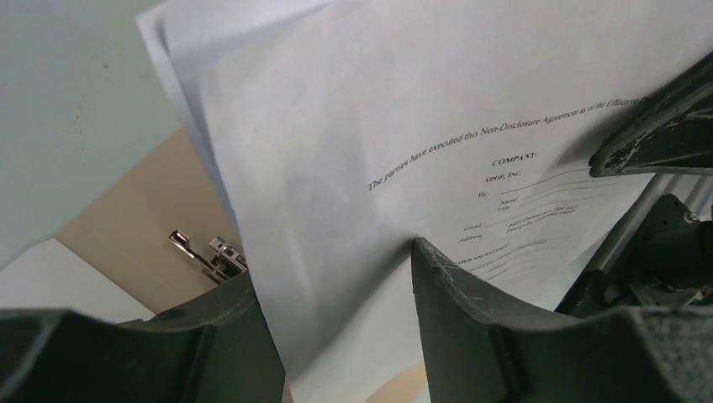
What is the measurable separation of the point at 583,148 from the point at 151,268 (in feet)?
0.972

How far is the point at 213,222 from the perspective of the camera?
0.304 metres

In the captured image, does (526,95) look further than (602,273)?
No

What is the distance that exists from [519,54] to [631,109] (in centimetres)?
7.6

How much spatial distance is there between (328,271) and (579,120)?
0.111 meters

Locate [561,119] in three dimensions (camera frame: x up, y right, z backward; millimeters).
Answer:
(31, 75, -134)

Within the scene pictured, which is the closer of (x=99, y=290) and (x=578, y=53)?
(x=578, y=53)

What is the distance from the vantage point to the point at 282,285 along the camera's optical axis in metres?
0.110

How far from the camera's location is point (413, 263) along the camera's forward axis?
0.474ft

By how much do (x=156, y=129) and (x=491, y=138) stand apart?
11.87 inches

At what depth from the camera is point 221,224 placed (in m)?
0.306

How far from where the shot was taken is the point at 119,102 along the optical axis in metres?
0.320

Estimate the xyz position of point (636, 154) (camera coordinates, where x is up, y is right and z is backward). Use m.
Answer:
(0.019, 0.109, -0.141)

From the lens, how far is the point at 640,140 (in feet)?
0.446

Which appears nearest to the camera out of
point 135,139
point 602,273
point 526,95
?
point 526,95

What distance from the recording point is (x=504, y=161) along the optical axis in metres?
0.139

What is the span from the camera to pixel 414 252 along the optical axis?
5.53 inches
